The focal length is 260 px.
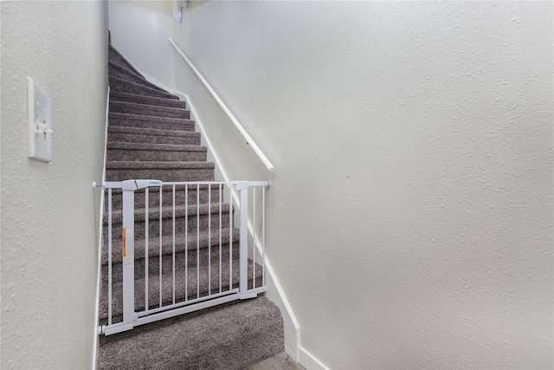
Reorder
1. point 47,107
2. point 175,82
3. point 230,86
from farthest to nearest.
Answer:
point 175,82, point 230,86, point 47,107

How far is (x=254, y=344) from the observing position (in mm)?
1434

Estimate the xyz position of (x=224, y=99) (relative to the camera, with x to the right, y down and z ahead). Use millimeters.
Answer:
(-468, -767, 2326)

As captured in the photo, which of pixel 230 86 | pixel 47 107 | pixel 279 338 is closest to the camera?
pixel 47 107

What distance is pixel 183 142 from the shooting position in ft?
9.07

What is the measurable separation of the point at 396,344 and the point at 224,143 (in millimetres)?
1913

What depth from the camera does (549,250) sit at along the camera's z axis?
2.13ft

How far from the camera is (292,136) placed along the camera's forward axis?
1514 mm

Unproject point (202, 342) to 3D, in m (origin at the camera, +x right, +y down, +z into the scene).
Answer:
(-0.37, 0.79, 1.30)

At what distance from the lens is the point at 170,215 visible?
178 cm

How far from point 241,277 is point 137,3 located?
431 cm

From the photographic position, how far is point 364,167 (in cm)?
110

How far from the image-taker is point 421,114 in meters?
0.90

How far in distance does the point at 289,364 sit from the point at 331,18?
1.80 meters

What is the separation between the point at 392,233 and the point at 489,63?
2.01 feet

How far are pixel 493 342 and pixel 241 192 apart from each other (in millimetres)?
1288

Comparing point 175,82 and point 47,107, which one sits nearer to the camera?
point 47,107

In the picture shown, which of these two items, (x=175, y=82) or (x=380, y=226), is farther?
(x=175, y=82)

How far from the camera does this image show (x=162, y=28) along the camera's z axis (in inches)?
155

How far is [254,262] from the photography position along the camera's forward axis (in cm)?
175

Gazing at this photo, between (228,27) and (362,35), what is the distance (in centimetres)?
155

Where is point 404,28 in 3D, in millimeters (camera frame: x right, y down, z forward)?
(464, -570, 946)

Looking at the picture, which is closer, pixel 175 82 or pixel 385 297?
pixel 385 297
